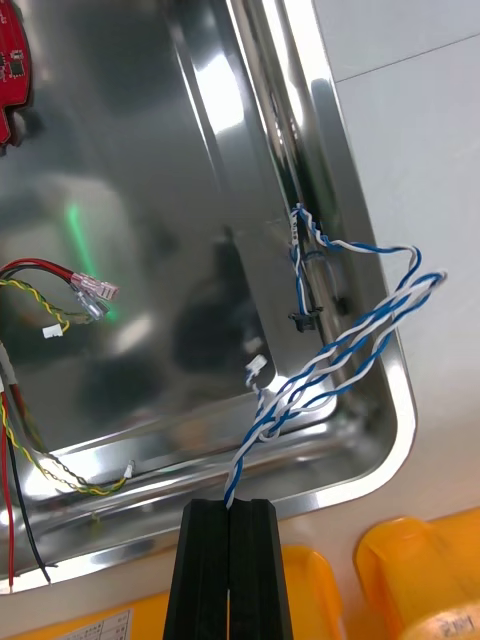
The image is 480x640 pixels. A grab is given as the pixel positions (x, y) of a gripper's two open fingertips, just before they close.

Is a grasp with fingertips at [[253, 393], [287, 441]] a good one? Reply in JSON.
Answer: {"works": false, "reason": "slips"}

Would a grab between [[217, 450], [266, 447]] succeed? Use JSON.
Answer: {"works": true}

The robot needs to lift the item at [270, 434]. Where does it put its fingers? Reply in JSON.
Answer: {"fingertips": [[211, 457], [274, 447]]}

